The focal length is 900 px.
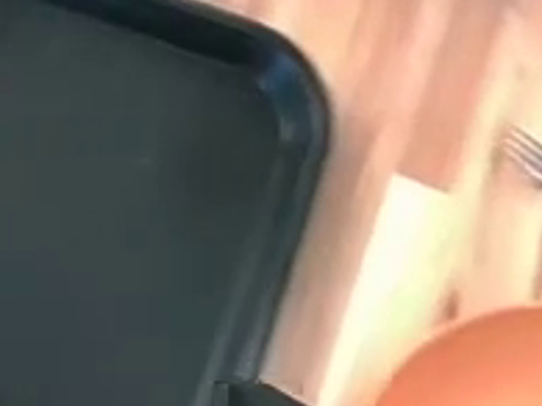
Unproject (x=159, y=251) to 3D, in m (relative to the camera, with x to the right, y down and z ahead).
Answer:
(-0.062, 0.027, 0.500)

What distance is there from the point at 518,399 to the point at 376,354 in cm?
7.7

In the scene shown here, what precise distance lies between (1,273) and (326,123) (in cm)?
20.1

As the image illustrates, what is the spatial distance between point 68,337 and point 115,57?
0.178 meters

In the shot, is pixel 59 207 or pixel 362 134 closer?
pixel 59 207

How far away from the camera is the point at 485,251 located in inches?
21.72

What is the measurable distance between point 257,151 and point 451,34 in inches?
6.08

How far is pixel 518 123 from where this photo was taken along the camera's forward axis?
59.4 cm

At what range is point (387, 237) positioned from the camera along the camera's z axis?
540 mm

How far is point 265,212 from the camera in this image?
52.5cm

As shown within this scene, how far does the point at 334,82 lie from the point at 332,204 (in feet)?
0.269

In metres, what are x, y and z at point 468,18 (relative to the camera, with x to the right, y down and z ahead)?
(0.117, -0.114, 0.619)

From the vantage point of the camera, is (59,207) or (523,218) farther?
(523,218)

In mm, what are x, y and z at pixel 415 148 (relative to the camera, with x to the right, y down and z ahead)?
(80, -31, 570)

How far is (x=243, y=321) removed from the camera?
0.489m

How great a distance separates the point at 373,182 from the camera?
1.814 ft

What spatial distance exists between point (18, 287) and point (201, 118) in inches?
5.91

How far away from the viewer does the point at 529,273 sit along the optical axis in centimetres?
55.2

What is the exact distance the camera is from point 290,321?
0.504m

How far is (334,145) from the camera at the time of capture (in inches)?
21.92
